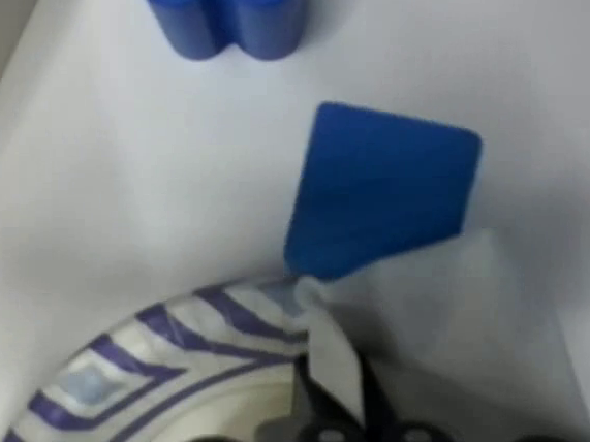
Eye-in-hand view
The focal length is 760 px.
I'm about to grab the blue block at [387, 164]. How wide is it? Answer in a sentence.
The blue block at [387, 164] has a width of 3cm.

